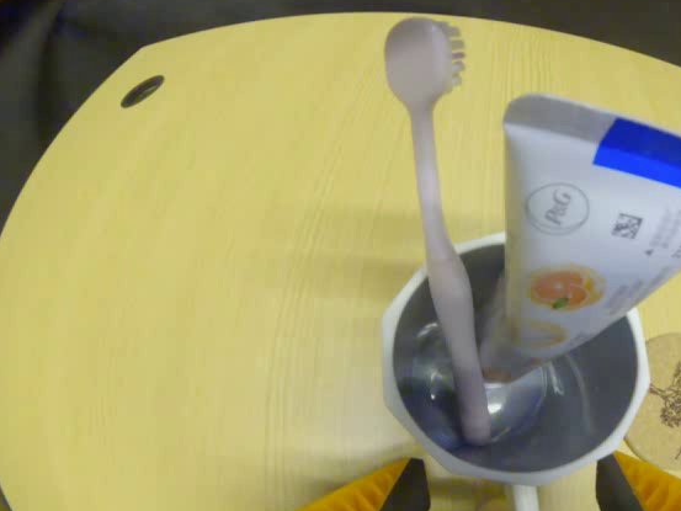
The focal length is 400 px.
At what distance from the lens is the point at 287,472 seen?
0.182m

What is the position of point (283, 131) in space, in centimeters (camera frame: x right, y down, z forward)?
(-5.3, -10.9, 30.1)

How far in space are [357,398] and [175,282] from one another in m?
0.148

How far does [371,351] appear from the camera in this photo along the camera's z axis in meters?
0.206

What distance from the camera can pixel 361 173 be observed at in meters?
0.266

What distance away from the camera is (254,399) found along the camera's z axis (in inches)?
8.07

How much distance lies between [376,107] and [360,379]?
8.98 inches

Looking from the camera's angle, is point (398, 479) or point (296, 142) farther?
point (296, 142)

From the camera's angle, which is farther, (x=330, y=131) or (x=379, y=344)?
(x=330, y=131)

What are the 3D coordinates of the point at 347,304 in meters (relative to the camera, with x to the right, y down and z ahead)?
(0.004, 0.031, 0.221)

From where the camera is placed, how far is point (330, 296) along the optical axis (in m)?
0.226

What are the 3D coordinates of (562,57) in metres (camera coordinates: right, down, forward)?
(0.195, -0.243, 0.314)

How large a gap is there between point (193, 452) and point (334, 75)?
0.339 metres

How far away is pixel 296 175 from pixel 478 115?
147mm

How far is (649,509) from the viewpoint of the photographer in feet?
0.210

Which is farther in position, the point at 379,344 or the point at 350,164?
the point at 350,164

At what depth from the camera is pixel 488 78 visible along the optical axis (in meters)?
0.304

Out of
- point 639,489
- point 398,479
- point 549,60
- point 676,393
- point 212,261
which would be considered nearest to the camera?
point 639,489

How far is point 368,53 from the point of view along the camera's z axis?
1.125 ft

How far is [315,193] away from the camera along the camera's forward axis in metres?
0.264

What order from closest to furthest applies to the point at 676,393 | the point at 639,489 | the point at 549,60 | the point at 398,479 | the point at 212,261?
1. the point at 639,489
2. the point at 398,479
3. the point at 676,393
4. the point at 212,261
5. the point at 549,60

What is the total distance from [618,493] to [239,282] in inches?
8.97

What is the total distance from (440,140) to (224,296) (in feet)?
0.616
